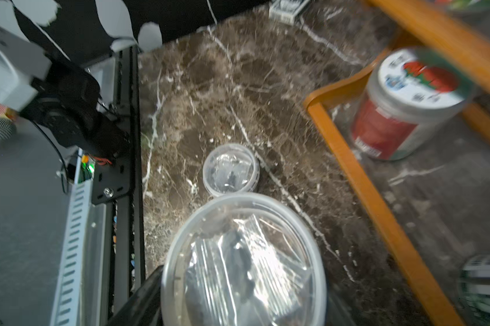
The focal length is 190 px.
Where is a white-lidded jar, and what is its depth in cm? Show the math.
Location: (418, 90)
Edge pixels: (373, 70), (433, 134)
Apparent span = √((433 - 373)² + (134 - 70)²) = 88 px
Actual span ≈ 8.4 cm
Depth = focal length × actual span / apparent span = 190 × 8.4 / 88 = 18.1 cm
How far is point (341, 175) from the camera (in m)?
0.267
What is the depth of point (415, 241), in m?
0.218
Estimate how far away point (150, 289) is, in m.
0.071
